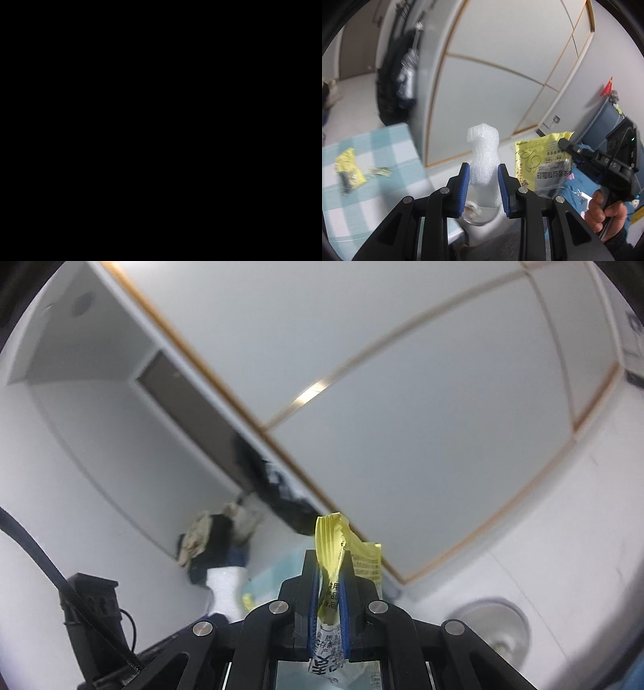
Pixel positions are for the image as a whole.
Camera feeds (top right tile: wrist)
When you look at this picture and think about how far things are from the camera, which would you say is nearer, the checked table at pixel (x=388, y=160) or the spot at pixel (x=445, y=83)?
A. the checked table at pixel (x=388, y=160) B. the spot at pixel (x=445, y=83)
A. the checked table at pixel (x=388, y=160)
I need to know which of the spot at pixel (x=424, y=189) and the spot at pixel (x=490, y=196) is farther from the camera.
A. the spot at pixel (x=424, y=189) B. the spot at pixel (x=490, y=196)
A. the spot at pixel (x=424, y=189)
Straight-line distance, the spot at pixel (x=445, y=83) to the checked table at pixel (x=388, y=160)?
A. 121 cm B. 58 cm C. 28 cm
C. 28 cm
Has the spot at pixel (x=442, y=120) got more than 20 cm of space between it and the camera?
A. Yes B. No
A. Yes
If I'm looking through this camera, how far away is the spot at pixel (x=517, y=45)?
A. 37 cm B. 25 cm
A. 37 cm
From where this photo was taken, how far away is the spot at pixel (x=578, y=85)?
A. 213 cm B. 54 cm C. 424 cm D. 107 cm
D. 107 cm
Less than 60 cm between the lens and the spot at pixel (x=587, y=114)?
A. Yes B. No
B. No
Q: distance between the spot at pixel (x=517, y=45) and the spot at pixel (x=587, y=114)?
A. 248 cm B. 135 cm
B. 135 cm
